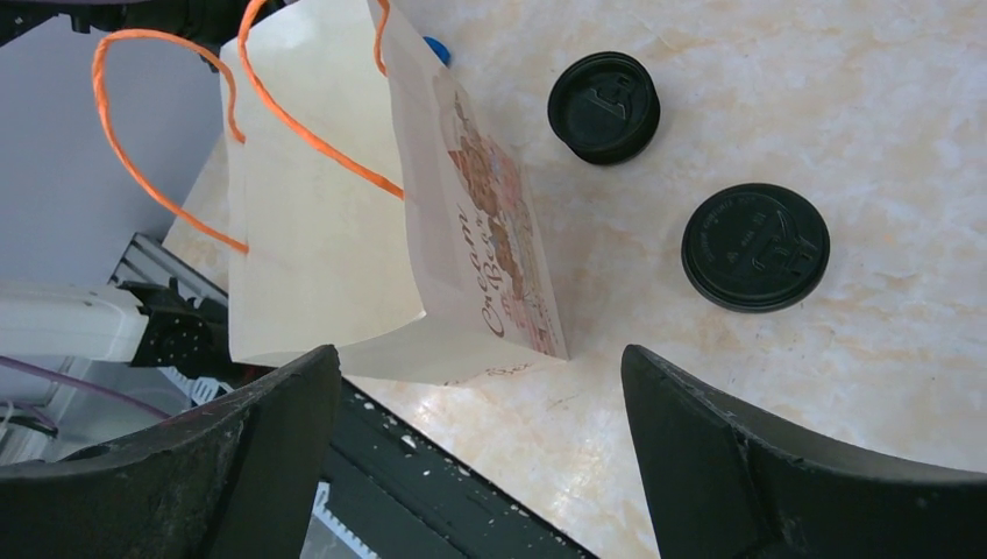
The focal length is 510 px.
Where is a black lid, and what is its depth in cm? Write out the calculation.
Position in the image: (755, 241)
Edges: (755, 184), (755, 311)
Apparent size = 311 − 184 = 127 px
Physical size ≈ 8.6 cm
Distance = focal length × physical size / apparent size = 510 × 8.6 / 127 = 34.5 cm
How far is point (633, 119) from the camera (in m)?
0.441
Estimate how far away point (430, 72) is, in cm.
32.1
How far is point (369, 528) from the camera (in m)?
0.491
